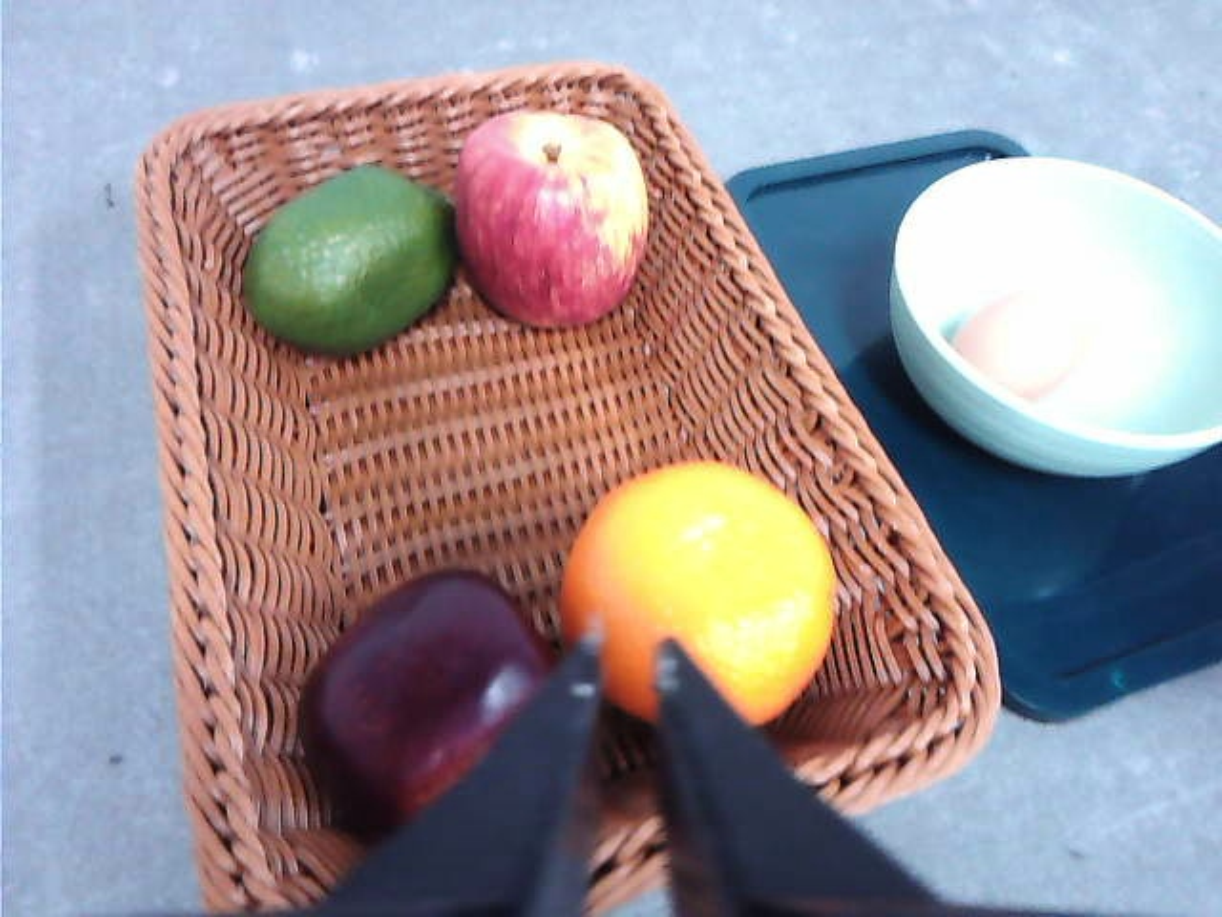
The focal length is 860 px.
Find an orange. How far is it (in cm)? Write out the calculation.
Position in the image: (697, 554)
Opposite edges: (562, 586), (831, 596)
Size in pixels = sqrt((831 - 562)^2 + (596 - 586)^2) = 269 px
True size: about 7.3 cm
Distance = focal length * true size / size in pixels = 860 * 7.3 / 269 = 23.3 cm
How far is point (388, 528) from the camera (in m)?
0.290
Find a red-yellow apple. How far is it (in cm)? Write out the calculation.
Position in the image: (548, 186)
Opposite edges: (550, 113), (550, 325)
Size in pixels = 325 - 113 = 212 px
True size: about 7.6 cm
Distance = focal length * true size / size in pixels = 860 * 7.6 / 212 = 30.8 cm
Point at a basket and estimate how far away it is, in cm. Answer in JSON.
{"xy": [464, 444], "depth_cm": 31.3}
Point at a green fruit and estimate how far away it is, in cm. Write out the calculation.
Position in the image: (350, 262)
Opposite edges: (256, 319), (449, 203)
Size in pixels = sqrt((449 - 256)^2 + (319 - 203)^2) = 225 px
True size: about 7.9 cm
Distance = focal length * true size / size in pixels = 860 * 7.9 / 225 = 30.2 cm
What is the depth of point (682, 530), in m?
0.232
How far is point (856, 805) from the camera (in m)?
0.207
